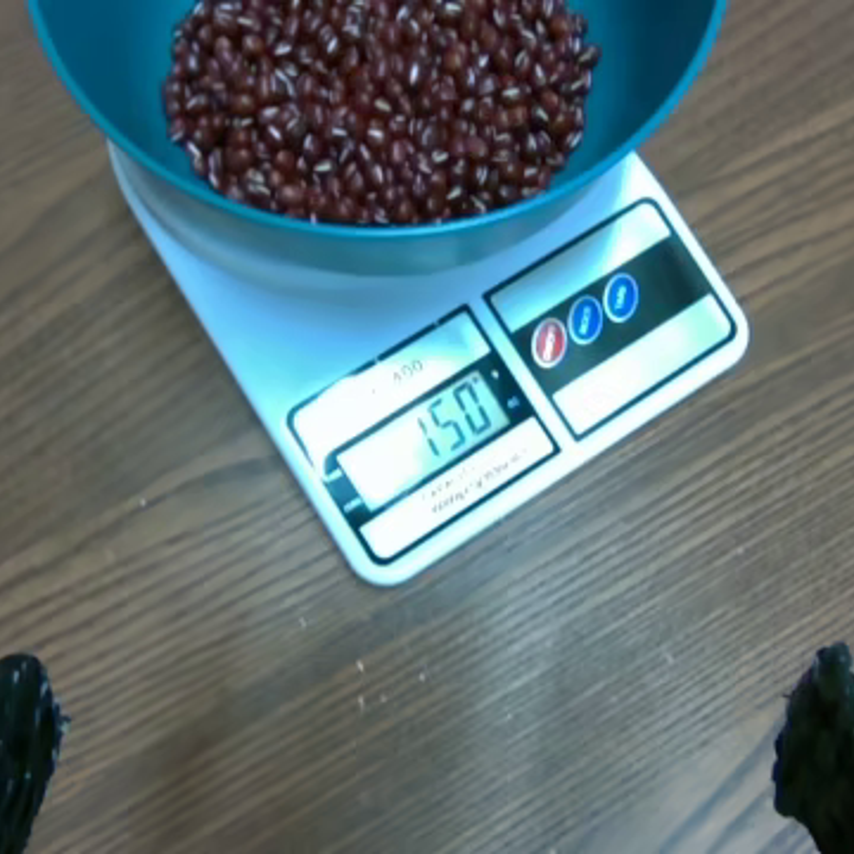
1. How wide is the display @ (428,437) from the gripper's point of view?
About 0.8 inches
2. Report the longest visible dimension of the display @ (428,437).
About 2.0 inches
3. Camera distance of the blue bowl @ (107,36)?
About 7.9 inches
